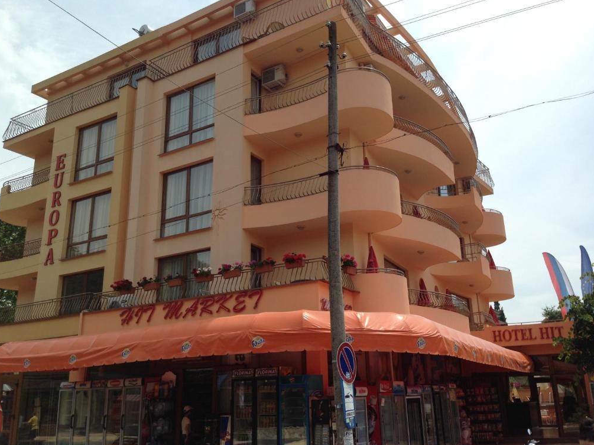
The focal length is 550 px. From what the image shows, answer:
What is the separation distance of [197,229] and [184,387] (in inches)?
205

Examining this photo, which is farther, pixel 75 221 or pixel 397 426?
pixel 75 221

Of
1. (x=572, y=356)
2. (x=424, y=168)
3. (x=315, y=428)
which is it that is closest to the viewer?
(x=315, y=428)

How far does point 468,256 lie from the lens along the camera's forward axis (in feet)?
90.4

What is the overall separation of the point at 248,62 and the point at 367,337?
37.9 feet

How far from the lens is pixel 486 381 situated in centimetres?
2394

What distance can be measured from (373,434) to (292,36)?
12968 millimetres

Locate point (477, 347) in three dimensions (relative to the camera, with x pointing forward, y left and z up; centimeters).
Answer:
(1600, -526, -365)

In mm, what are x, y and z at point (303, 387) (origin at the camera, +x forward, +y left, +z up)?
(14250, -169, -4294)

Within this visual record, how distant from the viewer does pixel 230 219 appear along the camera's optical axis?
18103mm

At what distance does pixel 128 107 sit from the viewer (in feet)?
72.0

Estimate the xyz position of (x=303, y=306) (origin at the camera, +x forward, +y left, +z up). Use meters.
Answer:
(14.55, -0.17, -2.22)

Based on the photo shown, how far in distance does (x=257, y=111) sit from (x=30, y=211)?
1271 centimetres

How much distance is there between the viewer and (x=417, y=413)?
53.4ft

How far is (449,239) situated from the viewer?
2014 centimetres

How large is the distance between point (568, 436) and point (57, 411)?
19.8m

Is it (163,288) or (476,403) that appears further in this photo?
(476,403)

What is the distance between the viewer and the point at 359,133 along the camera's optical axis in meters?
18.5

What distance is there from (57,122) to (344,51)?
43.9ft

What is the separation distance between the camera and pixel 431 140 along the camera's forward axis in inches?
840

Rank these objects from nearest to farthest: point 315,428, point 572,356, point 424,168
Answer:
point 315,428, point 572,356, point 424,168

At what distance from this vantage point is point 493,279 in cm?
3069
